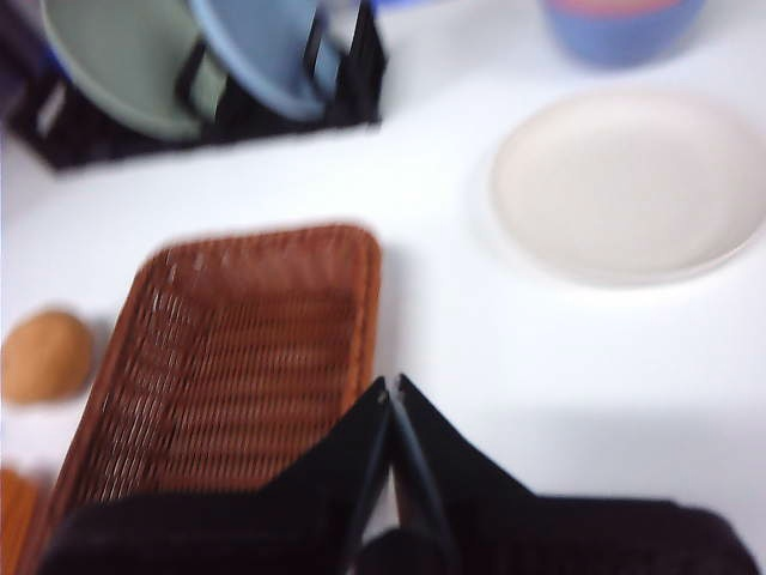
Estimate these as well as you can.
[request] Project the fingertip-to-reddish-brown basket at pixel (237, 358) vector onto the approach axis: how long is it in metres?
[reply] 0.262
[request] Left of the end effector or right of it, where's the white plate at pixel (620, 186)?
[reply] right
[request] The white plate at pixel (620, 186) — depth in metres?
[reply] 0.427
